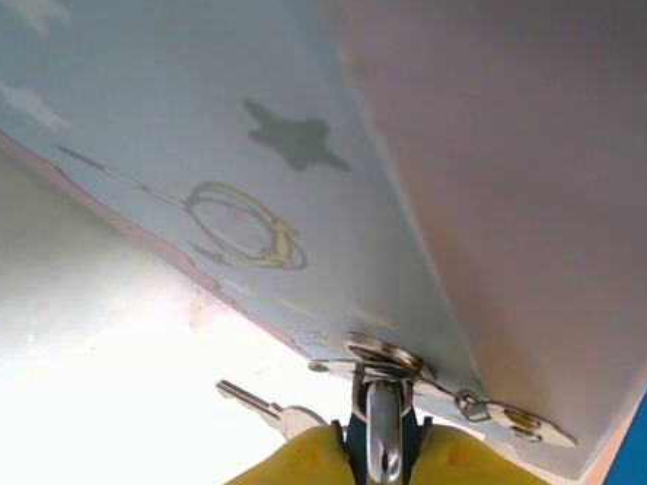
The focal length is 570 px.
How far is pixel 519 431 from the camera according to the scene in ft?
0.333

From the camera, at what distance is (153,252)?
120mm

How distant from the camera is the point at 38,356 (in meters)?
0.109

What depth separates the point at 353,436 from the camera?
0.277 ft

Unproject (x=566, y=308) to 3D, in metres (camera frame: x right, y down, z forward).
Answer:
(0.027, 0.007, 0.061)

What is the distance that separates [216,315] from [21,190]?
62mm

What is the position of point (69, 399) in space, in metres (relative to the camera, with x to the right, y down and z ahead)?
(-0.050, 0.031, 0.118)

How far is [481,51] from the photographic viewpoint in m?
0.040

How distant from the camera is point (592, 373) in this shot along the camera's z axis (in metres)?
0.072

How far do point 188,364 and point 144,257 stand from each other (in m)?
0.037

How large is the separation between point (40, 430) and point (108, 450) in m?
0.022

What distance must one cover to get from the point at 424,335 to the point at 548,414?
0.027m

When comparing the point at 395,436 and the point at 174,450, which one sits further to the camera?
the point at 174,450

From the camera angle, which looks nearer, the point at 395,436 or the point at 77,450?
the point at 395,436

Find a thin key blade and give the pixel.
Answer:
(255, 405)

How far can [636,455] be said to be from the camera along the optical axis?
0.564 m

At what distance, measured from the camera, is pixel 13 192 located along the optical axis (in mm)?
93
